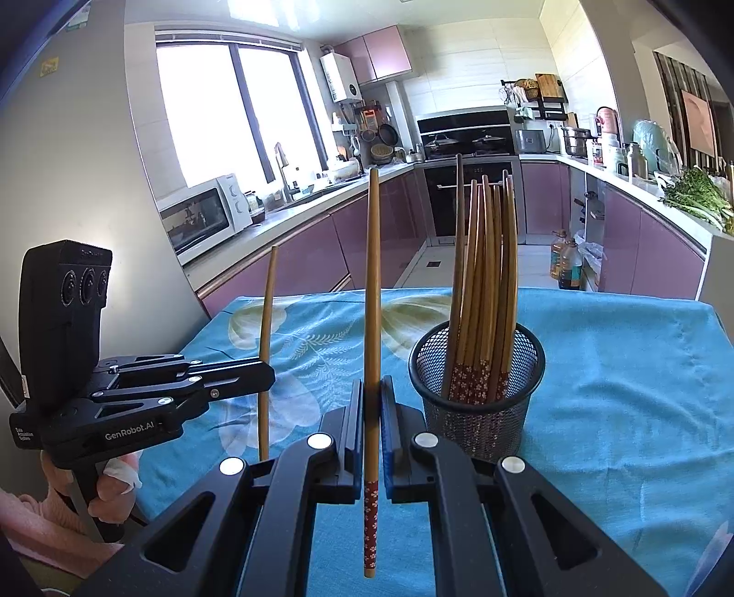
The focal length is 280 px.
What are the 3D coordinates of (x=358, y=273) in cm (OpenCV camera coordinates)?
(-5.4, -22.5, 143.8)

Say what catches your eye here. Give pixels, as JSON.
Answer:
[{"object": "cloth-covered table", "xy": [620, 368]}]

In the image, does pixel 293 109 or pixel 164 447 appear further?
pixel 293 109

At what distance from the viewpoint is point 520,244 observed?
2155mm

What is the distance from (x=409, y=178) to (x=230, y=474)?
2446 millimetres

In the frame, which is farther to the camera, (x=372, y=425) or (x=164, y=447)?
(x=164, y=447)

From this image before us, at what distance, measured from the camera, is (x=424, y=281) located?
2.001 meters

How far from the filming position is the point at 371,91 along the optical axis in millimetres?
2228

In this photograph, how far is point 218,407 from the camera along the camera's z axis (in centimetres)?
32.2

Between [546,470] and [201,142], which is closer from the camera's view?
[546,470]

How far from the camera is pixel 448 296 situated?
38.4 centimetres

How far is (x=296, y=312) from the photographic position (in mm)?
465

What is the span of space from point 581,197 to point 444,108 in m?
1.634

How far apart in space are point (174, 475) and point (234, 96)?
206.3 centimetres

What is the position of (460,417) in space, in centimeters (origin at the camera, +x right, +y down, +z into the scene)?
(5.3, 5.7, 14.9)

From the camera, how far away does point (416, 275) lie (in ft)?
6.934

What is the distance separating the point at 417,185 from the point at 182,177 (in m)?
1.869

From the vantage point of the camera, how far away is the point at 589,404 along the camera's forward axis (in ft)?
0.633
